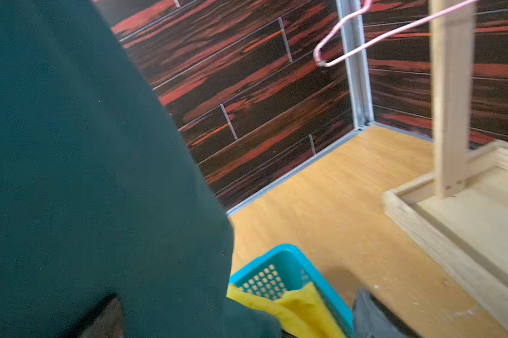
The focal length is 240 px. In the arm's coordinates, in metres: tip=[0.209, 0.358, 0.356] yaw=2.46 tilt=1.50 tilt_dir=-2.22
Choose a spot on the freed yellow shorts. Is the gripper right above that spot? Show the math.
Freed yellow shorts: pixel (303, 329)
Going straight down, the gripper lands: below the picture
Offset right in the picture ≈ -0.004 m
Offset up in the picture ≈ 0.097 m
Picture right, in the arm's axes = (cos(yaw), sin(yaw)) = (cos(2.46), sin(2.46)) = (-0.777, 0.630)
Picture up, in the arm's axes = (-sin(yaw), cos(yaw)) = (-0.630, -0.777)
Move = offset right × picture right + offset up × picture up = -0.004 × (-0.777, 0.630) + 0.097 × (-0.630, -0.777) = (-0.058, -0.078) m
Target = tip + move = (0.209, 0.358) + (-0.058, -0.078) = (0.151, 0.280) m
Length of the move = √((-0.058)² + (-0.078)²) = 0.097 m
Lined up (within 0.02 m)? 0.097 ≥ 0.02, so no
